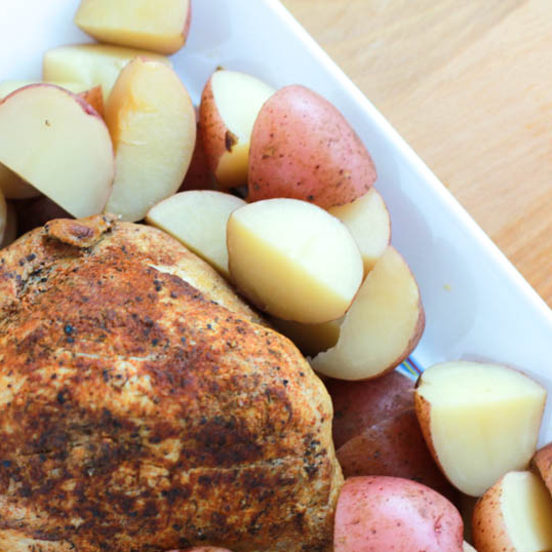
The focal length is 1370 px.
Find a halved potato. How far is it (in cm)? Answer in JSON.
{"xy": [149, 135], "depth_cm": 48.7}
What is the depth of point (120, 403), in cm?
42.1
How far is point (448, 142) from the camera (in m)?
0.561
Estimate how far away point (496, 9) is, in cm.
56.5
